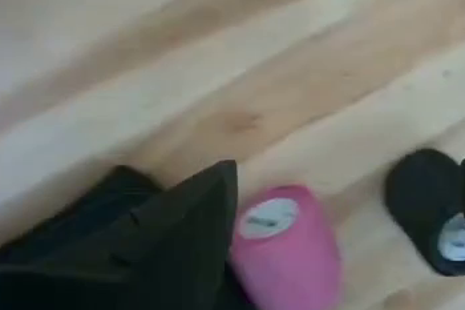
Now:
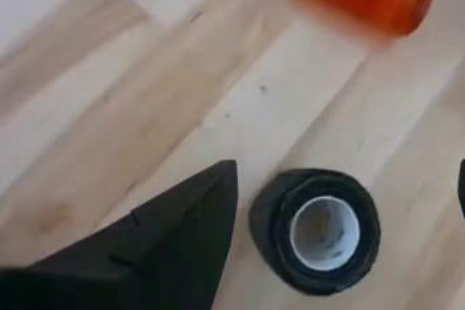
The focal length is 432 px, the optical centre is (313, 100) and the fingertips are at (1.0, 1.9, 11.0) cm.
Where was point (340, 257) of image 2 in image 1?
[463, 249]
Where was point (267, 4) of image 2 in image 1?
out of view
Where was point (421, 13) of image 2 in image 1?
out of view
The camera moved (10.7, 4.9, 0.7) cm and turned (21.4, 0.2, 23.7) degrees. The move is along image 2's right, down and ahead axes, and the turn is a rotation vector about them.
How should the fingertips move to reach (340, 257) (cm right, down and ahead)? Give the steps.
In image 1: (463, 249)
Lens distortion: small
Without the rotation = (463, 249) rotated by (-21.4, -0.2, -23.7) degrees = (584, 364)
Parallax in x = 584 - 340 = 244 px
Pixels from centre = 584 - 313 = 271 px
Depth = (focal length · move right - pixels from centre · move ahead) / parallax = (432 · 10.7 - 271 · 0.7) / 244 = (4622.4 - 189.7) / 244 = 4432.7 / 244 = 18.2 cm
Right of the camera = (x - centre x) · depth / focal length = (340 - 313) · 18.2 / 432 = 1.1 cm
Down from the camera = (y - centre y) · depth / focal length = (257 - 100) · 18.2 / 432 = 6.6 cm
Offset = (right, down, depth) - fingertips = (1.1, 6.6, 18.2) - (1.0, 1.9, 11.0) = (0.1, 4.7, 7.2) cm
Between the fingers? no
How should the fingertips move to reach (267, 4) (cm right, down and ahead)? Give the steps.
In image 1: out of view, so can't triangulate
Depth ≈ 23.7 cm
Right of the camera = (x - centre x) · depth / focal length = (267 - 313) · 23.7 / 432 = -2.5 cm
Down from the camera = (y - centre y) · depth / focal length = (4 - 100) · 23.7 / 432 = -5.3 cm
Offset = (right, down, depth) - fingertips = (-2.5, -5.3, 23.7) - (1.0, 1.9, 11.0) = (-3.5, -7.2, 12.7) cm
Between the fingers? no
